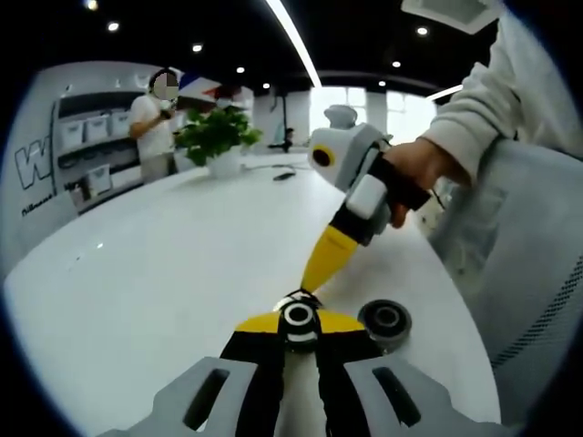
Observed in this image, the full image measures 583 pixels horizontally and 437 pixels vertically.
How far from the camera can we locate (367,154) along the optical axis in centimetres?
17.3

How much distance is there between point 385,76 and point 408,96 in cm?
113.2

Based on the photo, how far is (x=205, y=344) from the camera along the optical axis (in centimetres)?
11.3

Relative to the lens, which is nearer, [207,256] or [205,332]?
[205,332]

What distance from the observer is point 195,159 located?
66.2 cm

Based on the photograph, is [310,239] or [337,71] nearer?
[310,239]

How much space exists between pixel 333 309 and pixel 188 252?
19.8 centimetres

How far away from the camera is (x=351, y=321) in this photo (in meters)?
0.091

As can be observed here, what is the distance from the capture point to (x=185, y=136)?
0.599m

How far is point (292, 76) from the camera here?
12.798ft

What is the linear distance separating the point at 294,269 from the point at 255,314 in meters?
0.069

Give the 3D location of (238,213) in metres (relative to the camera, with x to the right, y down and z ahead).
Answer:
(-0.111, -0.019, 0.358)

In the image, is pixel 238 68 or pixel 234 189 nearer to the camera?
pixel 234 189

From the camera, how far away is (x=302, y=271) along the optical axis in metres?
0.198

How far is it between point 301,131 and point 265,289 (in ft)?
17.228

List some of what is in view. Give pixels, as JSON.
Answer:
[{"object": "person", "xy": [154, 113]}]

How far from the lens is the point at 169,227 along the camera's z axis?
308mm

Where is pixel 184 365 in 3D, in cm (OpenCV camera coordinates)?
(-7.9, 10.1, 9.2)
